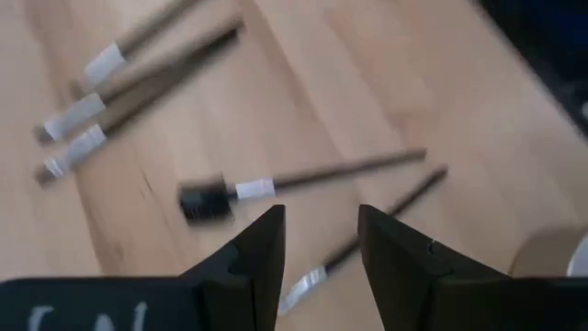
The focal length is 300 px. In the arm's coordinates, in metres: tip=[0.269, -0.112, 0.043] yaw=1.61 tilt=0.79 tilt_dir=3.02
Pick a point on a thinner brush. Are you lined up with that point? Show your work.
Thinner brush: at (344, 254)
Spot straight below the gripper: (299, 246)
Error right in the image ≈ 0.025 m
Error up in the image ≈ -0.003 m
Image right, in the arm's axes = (cos(yaw), sin(yaw)) = (cos(1.61), sin(1.61)) = (-0.039, 0.999)
Image up, in the arm's axes = (-sin(yaw), cos(yaw)) = (-0.999, -0.039)
Move = error right × image right + error up × image up = 0.025 × (-0.039, 0.999) + (-0.003) × (-0.999, -0.039) = (0.002, 0.025) m
Goal = tip + move = (0.269, -0.112) + (0.002, 0.025) = (0.271, -0.087) m
Distance to move = √(0.002² + 0.025²) = 0.025 m
Lined up (within 0.02 m)? 0.025 ≥ 0.02, so no
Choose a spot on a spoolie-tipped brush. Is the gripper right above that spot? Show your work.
Spoolie-tipped brush: at (276, 188)
Spot straight below the gripper: (299, 246)
Error right in the image ≈ -0.014 m
Error up in the image ≈ 0.033 m
Image right, in the arm's axes = (cos(yaw), sin(yaw)) = (cos(1.61), sin(1.61)) = (-0.039, 0.999)
Image up, in the arm's axes = (-sin(yaw), cos(yaw)) = (-0.999, -0.039)
Move = error right × image right + error up × image up = -0.014 × (-0.039, 0.999) + 0.033 × (-0.999, -0.039) = (-0.032, -0.015) m
Goal = tip + move = (0.269, -0.112) + (-0.032, -0.015) = (0.237, -0.127) m
Distance to move = √((-0.032)² + (-0.015)²) = 0.035 m
Lined up (within 0.02 m)? 0.035 ≥ 0.02, so no
